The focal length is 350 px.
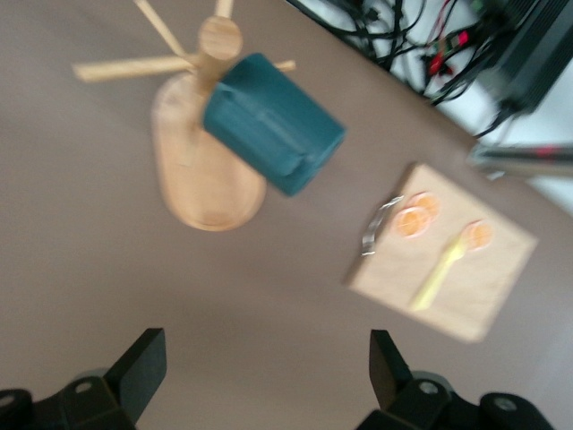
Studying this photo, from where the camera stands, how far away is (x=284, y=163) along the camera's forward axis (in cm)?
25.4

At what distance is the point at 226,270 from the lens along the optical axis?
53.6 centimetres

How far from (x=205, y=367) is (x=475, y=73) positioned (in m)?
0.653

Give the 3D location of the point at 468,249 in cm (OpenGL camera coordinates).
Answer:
(33.7, -5.8, -65.0)

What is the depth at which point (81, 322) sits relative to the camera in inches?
19.23

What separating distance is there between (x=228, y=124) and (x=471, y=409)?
0.218m

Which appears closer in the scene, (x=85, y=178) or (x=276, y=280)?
(x=85, y=178)

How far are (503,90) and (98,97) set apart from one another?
0.619m

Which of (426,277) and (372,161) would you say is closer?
(372,161)

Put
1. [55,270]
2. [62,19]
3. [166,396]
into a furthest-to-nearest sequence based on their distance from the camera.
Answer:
[166,396], [55,270], [62,19]

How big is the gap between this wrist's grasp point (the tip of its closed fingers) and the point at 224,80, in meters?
0.181

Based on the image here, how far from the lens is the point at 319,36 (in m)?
0.504

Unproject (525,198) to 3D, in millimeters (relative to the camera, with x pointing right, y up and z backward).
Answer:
(471, 41, -685)

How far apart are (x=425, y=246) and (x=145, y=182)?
474 mm

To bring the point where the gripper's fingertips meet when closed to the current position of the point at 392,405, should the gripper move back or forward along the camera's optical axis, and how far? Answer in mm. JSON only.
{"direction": "back", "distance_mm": 66}

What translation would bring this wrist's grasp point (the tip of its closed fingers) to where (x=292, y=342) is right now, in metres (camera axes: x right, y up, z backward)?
(0.015, -0.151, -0.433)

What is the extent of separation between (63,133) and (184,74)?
171 millimetres

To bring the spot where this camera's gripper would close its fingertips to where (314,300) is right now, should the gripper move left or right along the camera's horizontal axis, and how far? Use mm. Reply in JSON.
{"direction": "right", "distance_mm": 54}

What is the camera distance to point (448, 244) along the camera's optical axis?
24.89 inches

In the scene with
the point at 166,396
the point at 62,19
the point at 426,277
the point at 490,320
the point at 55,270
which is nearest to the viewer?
the point at 62,19

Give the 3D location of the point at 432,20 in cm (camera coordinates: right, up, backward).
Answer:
(23.1, 32.0, -55.4)

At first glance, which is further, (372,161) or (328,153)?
(372,161)

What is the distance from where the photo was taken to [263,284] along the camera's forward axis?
1.834 ft

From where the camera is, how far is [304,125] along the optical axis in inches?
10.12

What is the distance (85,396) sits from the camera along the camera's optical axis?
10.1 cm

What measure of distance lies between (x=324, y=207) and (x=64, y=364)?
17.61 inches

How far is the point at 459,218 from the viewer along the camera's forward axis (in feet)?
2.060
